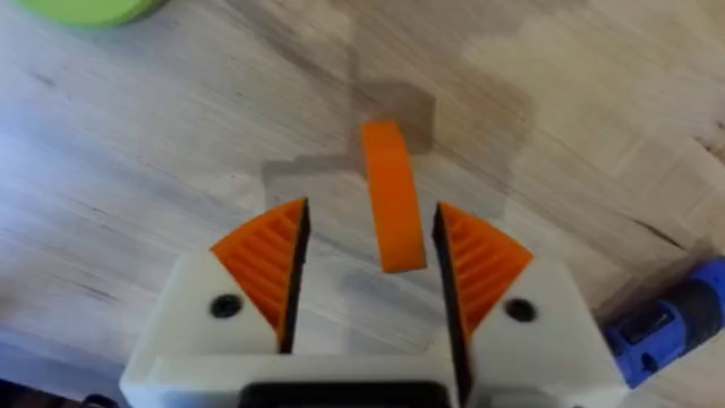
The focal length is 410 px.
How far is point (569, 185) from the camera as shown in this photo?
27.1 cm

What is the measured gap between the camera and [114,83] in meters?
0.22

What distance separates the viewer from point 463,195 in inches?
10.54

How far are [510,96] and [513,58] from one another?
0.02 meters

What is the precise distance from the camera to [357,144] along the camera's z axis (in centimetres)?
24.5

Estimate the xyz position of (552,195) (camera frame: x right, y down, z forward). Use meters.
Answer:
(0.122, -0.002, 0.274)

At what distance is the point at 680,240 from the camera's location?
0.30 m

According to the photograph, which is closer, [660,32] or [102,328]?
[660,32]

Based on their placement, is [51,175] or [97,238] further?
[97,238]

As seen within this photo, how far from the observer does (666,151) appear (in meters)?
0.27

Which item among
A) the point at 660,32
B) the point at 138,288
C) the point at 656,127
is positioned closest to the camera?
the point at 660,32

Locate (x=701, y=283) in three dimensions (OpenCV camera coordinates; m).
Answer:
(0.234, 0.060, 0.289)

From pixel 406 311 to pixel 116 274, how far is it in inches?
7.91

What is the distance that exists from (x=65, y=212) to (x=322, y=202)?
154 millimetres

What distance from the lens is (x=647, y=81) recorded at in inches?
9.54

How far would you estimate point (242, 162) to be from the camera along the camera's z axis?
0.24m

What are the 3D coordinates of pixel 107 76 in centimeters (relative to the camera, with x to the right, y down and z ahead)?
(-13.5, -6.3, 21.4)

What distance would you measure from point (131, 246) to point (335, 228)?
13.0 centimetres

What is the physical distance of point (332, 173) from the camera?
0.25 m

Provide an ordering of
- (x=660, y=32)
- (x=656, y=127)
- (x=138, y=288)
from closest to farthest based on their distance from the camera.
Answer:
(x=660, y=32), (x=656, y=127), (x=138, y=288)

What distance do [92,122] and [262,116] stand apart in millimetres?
91

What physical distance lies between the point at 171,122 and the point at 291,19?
0.09 metres

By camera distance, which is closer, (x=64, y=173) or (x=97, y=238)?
(x=64, y=173)
